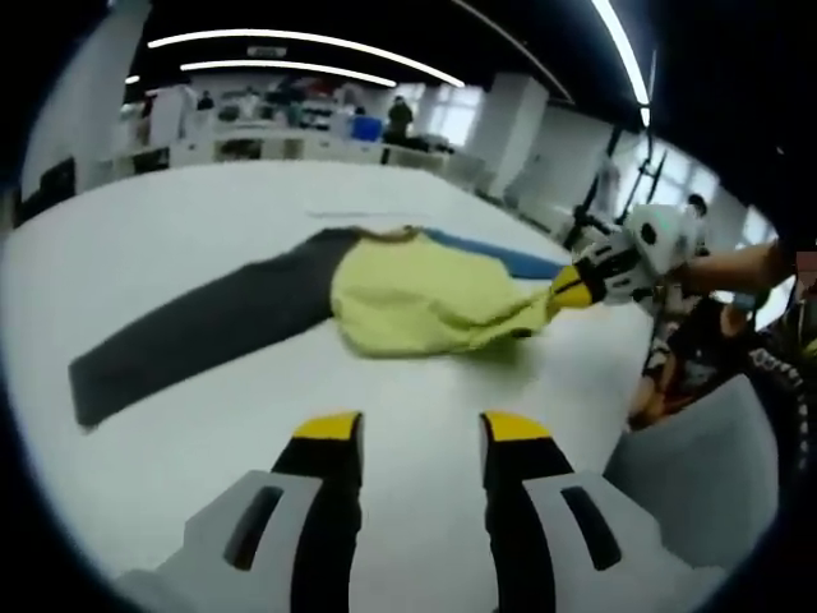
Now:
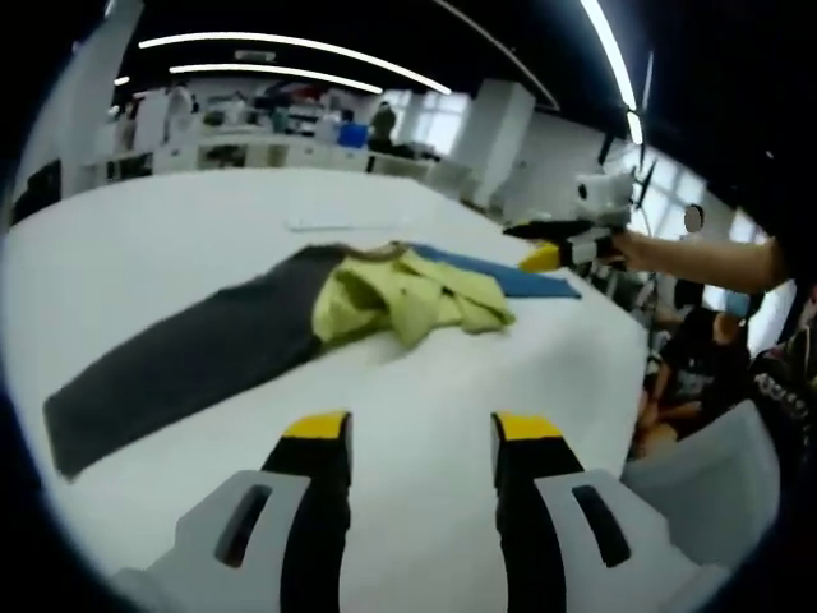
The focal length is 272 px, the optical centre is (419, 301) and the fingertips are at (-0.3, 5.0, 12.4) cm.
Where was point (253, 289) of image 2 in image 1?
[277, 264]
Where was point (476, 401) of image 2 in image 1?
[482, 388]
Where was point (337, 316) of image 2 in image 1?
[353, 291]
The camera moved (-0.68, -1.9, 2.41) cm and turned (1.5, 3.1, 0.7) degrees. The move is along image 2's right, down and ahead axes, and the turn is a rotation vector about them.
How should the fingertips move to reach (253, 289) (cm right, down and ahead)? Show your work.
Match in image 1: (277, 264)
Lens distortion: too large to triangulate
Depth ≈ 26.5 cm
Right of the camera ≈ -18.7 cm
Down from the camera ≈ -1.3 cm
Offset = (right, down, depth) - fingertips = (-18.7, -1.3, 26.5) - (-0.3, 5.0, 12.4) = (-18.4, -6.3, 14.1) cm
Between the fingers? no
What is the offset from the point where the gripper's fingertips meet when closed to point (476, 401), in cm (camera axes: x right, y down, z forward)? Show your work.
Match in image 1: (482, 388)
Lens distortion: too large to triangulate
Depth ≈ 23.8 cm
Right of the camera ≈ 5.4 cm
Down from the camera ≈ 9.4 cm
Offset = (right, down, depth) - fingertips = (5.4, 9.4, 23.8) - (-0.3, 5.0, 12.4) = (5.7, 4.4, 11.4) cm
Between the fingers? no
